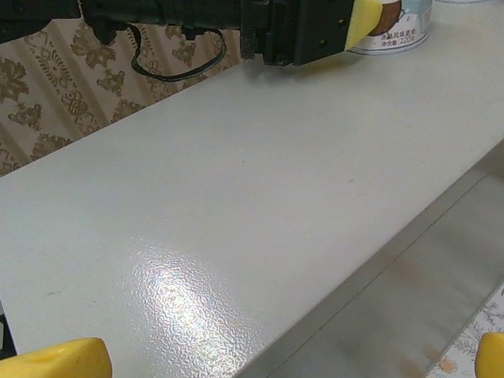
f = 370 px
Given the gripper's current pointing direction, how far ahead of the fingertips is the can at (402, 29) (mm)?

235 mm

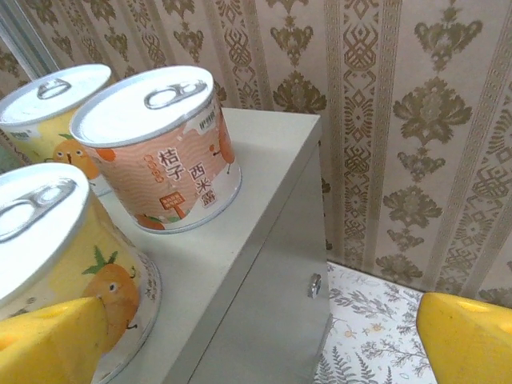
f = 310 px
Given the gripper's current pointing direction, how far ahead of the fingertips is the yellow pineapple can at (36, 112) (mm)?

119 mm

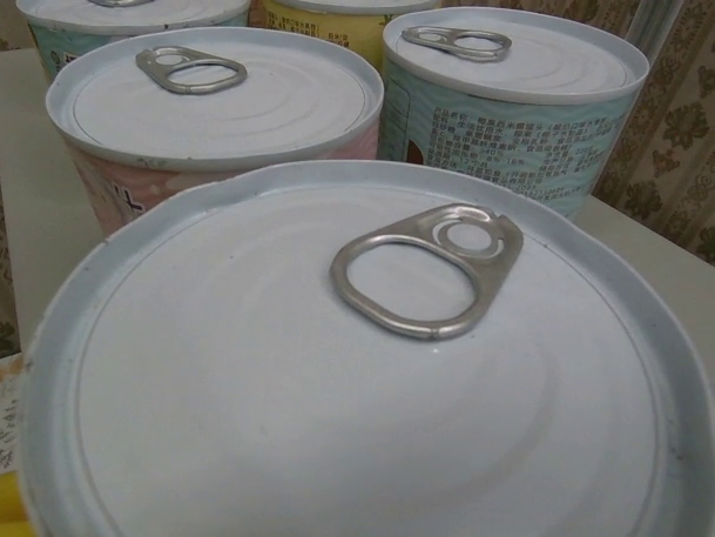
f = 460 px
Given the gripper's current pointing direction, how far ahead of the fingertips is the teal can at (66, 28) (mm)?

84 mm

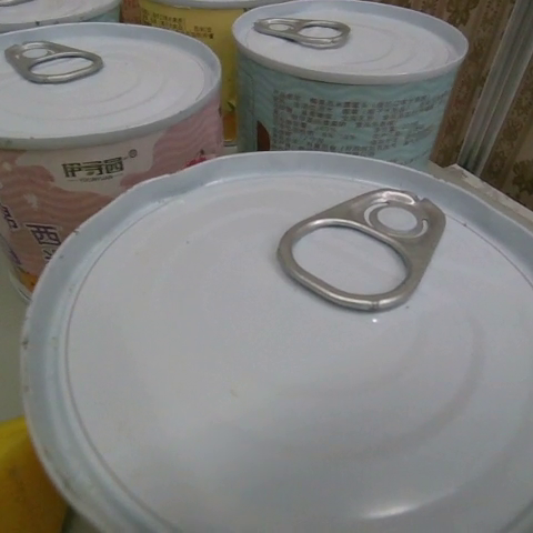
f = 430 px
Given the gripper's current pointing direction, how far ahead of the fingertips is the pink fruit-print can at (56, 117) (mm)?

33 mm

